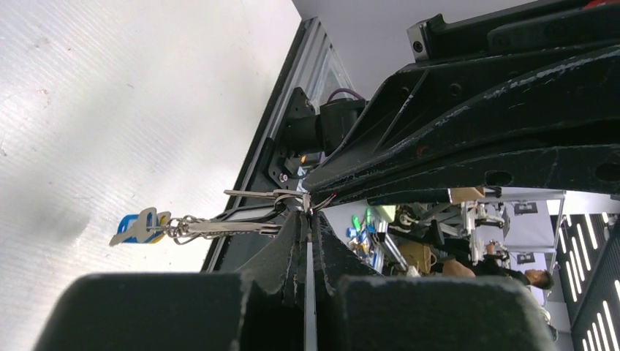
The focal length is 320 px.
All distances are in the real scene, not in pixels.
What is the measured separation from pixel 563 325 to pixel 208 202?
475.3cm

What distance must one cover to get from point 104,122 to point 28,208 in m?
0.092

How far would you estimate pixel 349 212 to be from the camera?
2.413 feet

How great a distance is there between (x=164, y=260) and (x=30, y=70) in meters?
0.197

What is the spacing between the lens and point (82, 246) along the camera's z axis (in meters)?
0.260

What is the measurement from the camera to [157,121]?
33.1 cm

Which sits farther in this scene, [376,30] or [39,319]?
[376,30]

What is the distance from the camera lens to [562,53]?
108 millimetres

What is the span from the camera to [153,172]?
1.058 feet

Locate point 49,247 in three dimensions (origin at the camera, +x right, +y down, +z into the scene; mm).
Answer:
(-204, 53, 241)

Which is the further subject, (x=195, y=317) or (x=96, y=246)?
(x=96, y=246)

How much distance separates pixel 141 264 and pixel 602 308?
4.217 meters

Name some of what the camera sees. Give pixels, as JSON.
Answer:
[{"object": "blue tag", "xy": [131, 222]}]

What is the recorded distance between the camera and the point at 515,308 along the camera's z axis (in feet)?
0.103

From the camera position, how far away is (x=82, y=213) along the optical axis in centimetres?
26.2

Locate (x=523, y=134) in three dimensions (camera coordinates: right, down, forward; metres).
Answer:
(0.078, -0.016, 0.118)

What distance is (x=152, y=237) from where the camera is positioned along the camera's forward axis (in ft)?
0.703

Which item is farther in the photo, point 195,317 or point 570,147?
point 570,147
